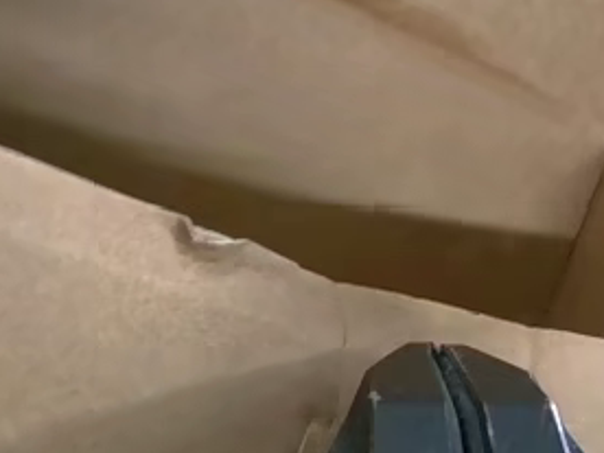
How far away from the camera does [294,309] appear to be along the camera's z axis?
104mm

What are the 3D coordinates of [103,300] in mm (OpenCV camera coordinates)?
(-21, 8, 93)

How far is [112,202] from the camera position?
103 millimetres

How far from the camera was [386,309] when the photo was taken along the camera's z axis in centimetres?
11.1

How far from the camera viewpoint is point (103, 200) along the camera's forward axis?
0.102 metres

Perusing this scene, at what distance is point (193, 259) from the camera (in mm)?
103

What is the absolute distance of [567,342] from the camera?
0.112 metres

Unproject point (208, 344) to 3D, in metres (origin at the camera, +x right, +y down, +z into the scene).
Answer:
(-0.010, 0.013, 0.096)

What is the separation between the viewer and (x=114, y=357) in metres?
0.090

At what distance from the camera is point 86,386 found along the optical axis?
3.44 inches

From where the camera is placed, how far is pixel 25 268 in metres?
0.091

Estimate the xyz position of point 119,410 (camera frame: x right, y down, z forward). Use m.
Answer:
(-0.018, 0.019, 0.088)
